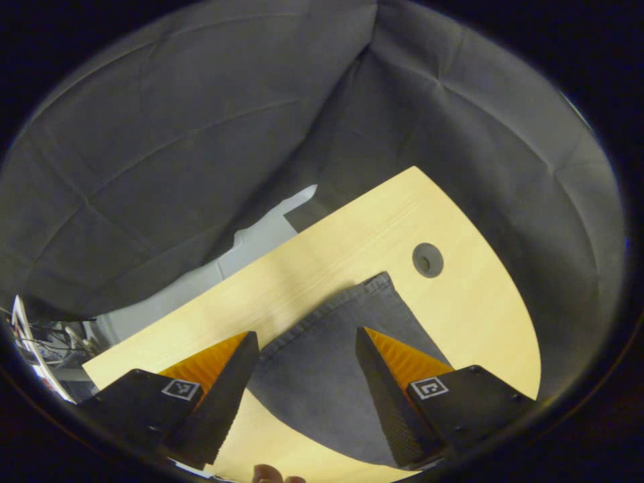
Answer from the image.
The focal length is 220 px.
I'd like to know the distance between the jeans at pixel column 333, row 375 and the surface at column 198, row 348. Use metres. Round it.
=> 0.06
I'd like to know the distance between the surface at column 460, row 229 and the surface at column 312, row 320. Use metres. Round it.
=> 0.10
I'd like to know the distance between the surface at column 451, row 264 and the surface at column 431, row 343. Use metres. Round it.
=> 0.04
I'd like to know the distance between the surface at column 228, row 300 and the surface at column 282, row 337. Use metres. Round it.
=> 0.03
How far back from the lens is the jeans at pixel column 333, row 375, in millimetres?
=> 68
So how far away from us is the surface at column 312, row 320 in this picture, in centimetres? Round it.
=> 7
